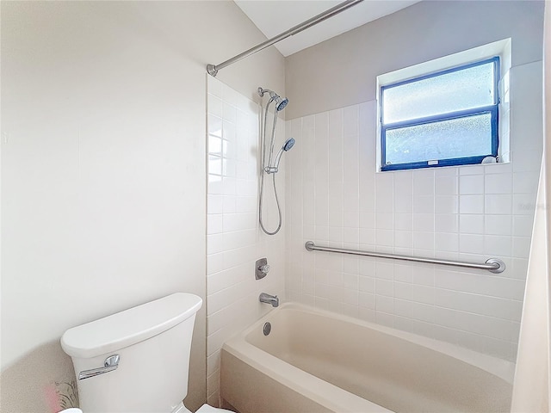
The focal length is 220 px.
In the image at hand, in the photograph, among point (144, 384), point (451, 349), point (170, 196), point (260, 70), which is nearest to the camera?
point (144, 384)

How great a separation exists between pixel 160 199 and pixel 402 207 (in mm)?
1415

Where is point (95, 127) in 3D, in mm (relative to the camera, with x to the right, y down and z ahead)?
(-643, -281, 801)

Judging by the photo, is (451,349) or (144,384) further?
(451,349)

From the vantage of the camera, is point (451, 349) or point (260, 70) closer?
point (451, 349)

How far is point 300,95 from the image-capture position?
186 cm

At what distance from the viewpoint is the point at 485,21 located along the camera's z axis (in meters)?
1.23

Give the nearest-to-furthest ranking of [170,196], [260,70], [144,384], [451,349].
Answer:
[144,384] → [170,196] → [451,349] → [260,70]

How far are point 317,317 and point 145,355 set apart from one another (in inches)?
49.6

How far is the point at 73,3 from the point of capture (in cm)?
76

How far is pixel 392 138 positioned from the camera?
1.61 m

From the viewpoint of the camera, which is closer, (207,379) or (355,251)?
(207,379)

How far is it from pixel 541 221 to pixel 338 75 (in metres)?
1.55

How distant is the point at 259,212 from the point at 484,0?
1760 millimetres

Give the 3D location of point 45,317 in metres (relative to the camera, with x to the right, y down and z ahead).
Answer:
(-0.71, 0.34, 0.69)

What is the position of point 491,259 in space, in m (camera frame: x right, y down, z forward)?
(1.17, 0.29, 1.22)

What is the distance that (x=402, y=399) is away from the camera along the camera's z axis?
4.39ft

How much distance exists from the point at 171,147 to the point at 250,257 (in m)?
0.87

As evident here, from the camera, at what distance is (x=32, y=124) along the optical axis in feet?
2.20

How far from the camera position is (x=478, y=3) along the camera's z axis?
4.07 feet

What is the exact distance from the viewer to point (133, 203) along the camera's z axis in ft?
2.99

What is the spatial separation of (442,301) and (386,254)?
15.4 inches

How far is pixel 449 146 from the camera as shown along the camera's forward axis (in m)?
1.42
